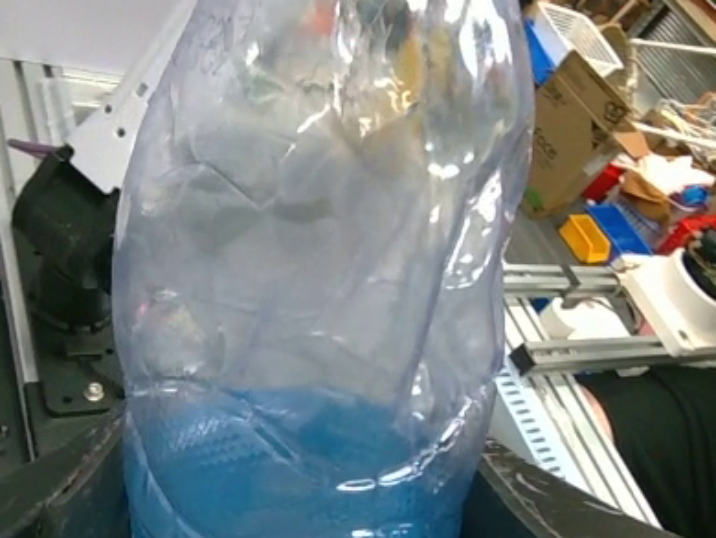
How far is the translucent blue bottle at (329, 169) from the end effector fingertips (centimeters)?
Approximately 7.4 centimeters
